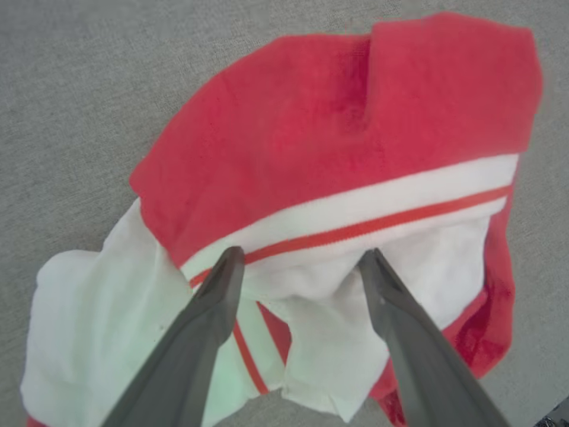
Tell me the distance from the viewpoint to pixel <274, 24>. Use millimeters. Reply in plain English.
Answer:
The distance from the camera to pixel <274, 24> is 177 millimeters.
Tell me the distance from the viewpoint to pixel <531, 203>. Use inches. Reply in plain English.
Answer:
Relative to the camera, pixel <531, 203> sits at a depth of 7.3 inches.
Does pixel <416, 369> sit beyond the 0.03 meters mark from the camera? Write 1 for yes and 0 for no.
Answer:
1
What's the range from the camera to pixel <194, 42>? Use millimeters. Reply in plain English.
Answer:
Pixel <194, 42> is at a depth of 171 millimeters.
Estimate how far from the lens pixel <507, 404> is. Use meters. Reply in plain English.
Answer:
The distance from the camera to pixel <507, 404> is 0.181 meters.
